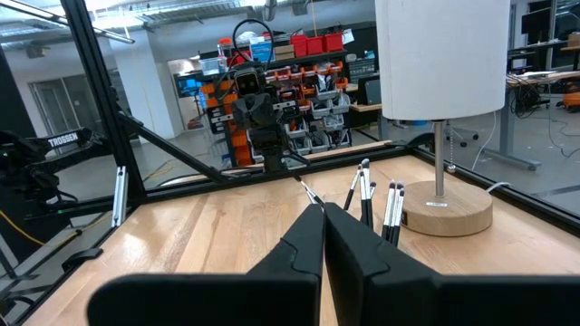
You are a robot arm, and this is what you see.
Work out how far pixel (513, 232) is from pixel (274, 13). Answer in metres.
4.546 m.
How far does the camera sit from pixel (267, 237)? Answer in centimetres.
48.9 cm.
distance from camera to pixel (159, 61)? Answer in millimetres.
4380 mm.
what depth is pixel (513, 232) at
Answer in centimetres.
39.2 cm.
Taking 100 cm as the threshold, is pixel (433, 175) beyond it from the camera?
Nope.
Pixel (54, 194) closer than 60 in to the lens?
Yep.
